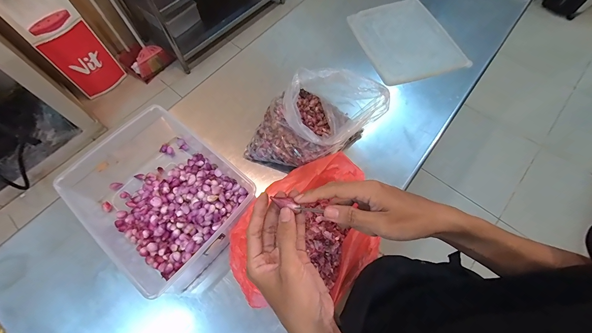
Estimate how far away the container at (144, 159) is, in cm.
62.9
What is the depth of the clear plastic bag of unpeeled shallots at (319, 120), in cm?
68.0
